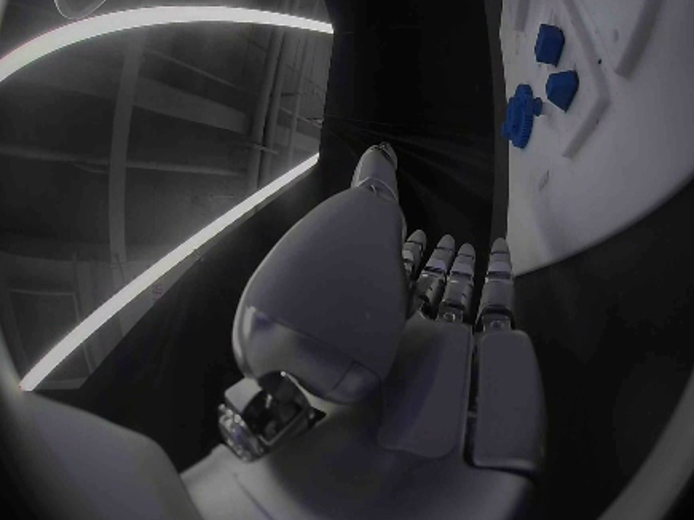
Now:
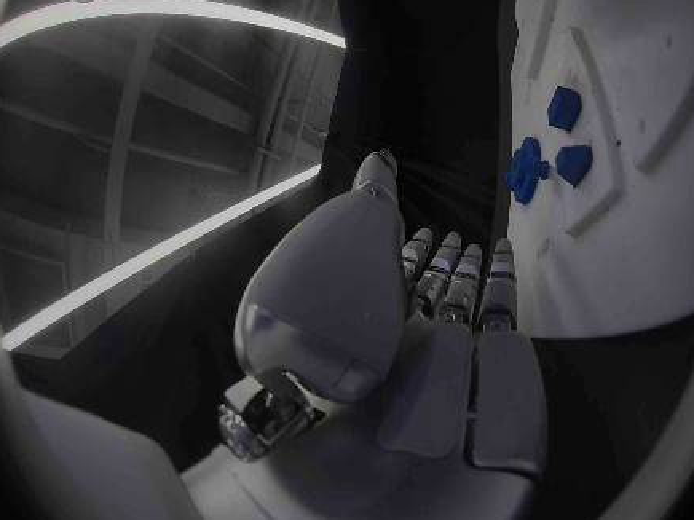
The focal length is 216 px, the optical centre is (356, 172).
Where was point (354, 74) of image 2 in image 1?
[344, 57]
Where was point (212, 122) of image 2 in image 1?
[207, 126]
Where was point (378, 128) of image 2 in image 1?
[373, 107]
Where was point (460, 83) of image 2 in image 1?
[450, 53]
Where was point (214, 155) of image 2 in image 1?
[212, 159]
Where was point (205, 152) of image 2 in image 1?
[202, 157]
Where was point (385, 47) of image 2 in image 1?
[372, 26]
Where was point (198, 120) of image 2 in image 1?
[192, 127]
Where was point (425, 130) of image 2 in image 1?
[419, 103]
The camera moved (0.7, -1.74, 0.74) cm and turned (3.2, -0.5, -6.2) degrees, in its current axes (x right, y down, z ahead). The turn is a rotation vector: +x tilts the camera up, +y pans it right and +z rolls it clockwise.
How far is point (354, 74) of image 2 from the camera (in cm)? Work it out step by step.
In image 1: (344, 57)
Lens distortion: too large to triangulate
Depth ≈ 155.6 cm
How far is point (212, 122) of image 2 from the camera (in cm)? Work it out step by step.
In image 1: (207, 126)
Lens distortion: too large to triangulate
Depth ≈ 188.6 cm
